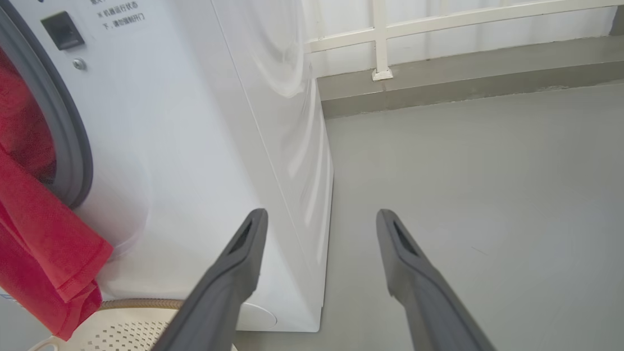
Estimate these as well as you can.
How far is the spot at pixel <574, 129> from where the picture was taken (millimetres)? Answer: It's 650 mm away.
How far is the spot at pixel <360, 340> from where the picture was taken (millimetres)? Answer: It's 414 mm away.
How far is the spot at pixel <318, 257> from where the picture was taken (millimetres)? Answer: It's 452 mm away.
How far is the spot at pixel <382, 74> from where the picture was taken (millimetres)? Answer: It's 969 mm away.
